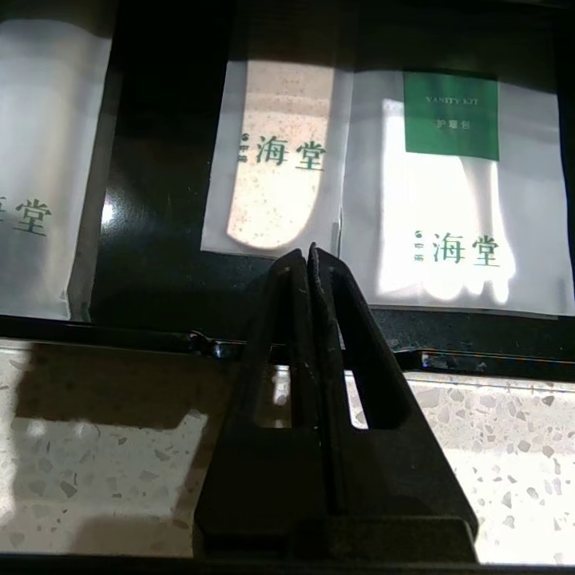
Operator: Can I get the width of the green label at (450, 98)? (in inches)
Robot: 1.1
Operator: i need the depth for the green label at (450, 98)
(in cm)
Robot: 15.4
